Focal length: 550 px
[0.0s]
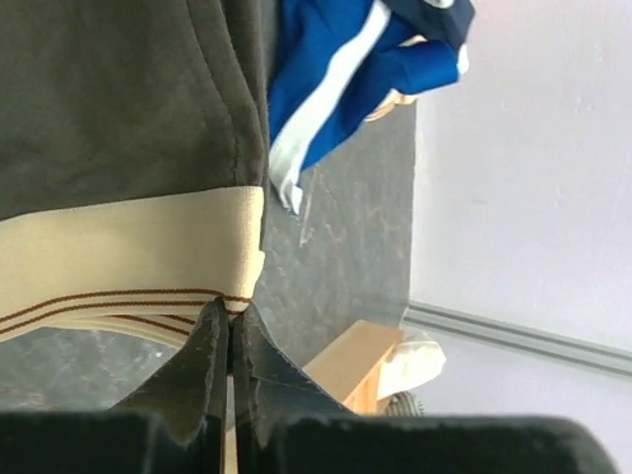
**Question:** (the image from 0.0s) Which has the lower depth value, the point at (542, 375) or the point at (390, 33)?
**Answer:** The point at (390, 33) is closer.

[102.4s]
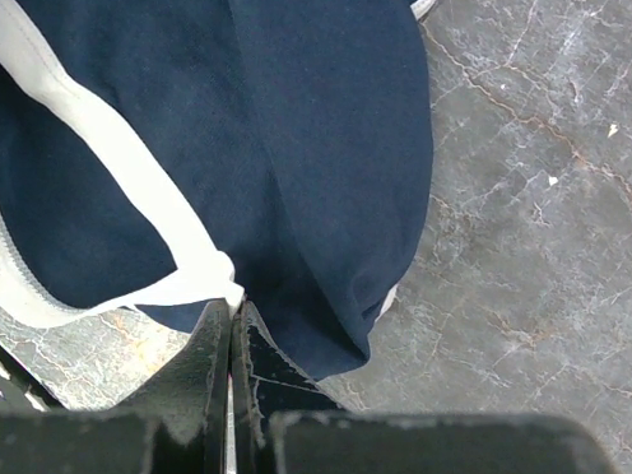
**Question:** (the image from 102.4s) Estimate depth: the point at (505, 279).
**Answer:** Close to 8.2 inches.

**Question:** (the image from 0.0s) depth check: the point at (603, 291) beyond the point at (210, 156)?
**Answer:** yes

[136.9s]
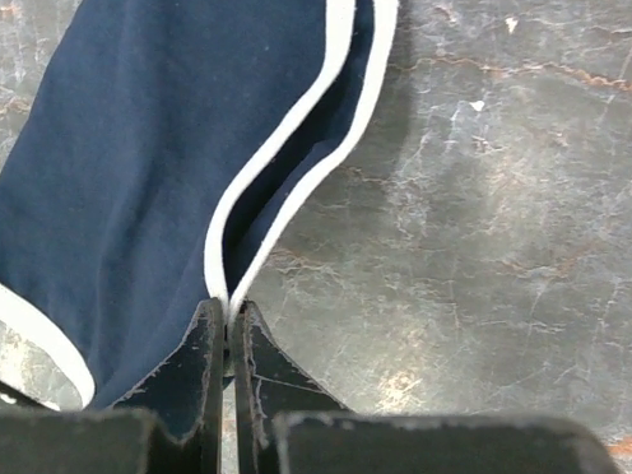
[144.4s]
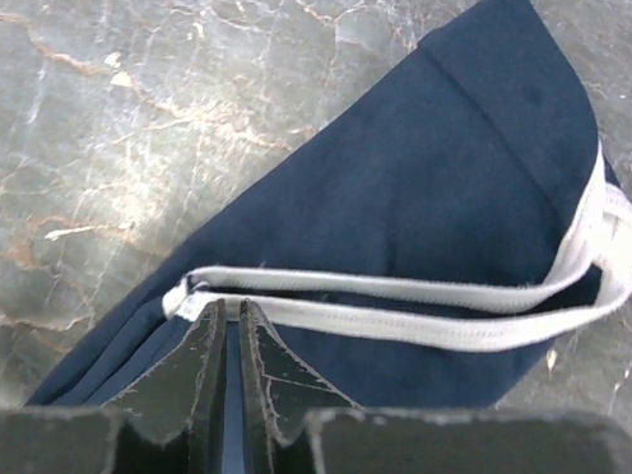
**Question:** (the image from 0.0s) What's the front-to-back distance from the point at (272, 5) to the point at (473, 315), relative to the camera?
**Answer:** That's about 20.6 inches.

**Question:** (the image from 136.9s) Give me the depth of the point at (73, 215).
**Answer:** Depth: 8.5 inches.

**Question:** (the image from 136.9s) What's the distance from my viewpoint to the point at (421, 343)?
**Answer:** The point at (421, 343) sits about 8.0 inches away.

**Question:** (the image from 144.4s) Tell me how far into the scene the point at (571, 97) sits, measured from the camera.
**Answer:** The point at (571, 97) sits about 6.5 inches away.

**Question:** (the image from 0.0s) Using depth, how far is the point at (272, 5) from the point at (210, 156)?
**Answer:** I'd say 8.9 inches.

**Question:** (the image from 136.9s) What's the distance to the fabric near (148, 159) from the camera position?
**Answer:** Depth: 7.7 inches.

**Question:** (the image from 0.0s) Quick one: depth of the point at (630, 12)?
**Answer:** About 22.8 inches.

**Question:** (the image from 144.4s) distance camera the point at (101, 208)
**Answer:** Approximately 7.3 inches.

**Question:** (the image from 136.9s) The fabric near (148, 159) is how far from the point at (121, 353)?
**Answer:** Best guess: 3.3 inches.

